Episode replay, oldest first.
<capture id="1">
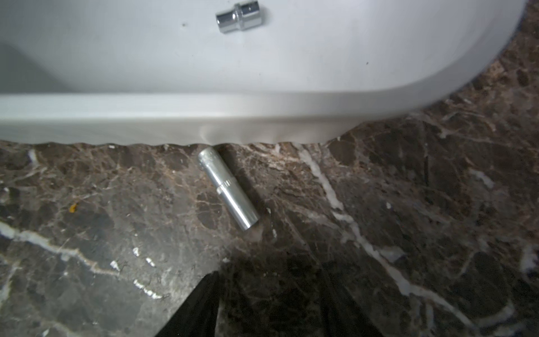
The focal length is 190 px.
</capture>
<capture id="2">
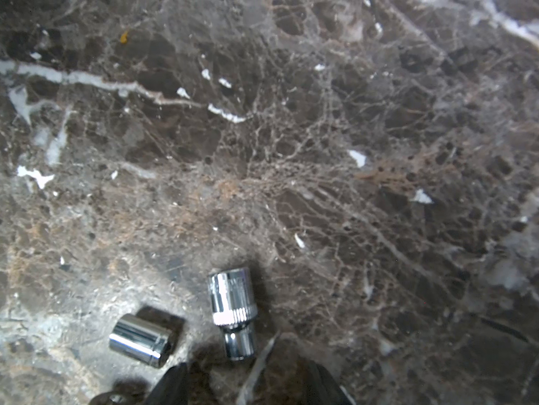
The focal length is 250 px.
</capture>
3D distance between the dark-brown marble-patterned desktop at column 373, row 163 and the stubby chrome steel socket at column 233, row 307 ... 7.8 cm
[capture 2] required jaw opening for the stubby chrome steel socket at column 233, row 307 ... 1.7 cm
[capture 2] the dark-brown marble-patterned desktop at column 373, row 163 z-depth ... 10.4 cm
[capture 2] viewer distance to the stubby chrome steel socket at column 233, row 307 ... 9.1 cm
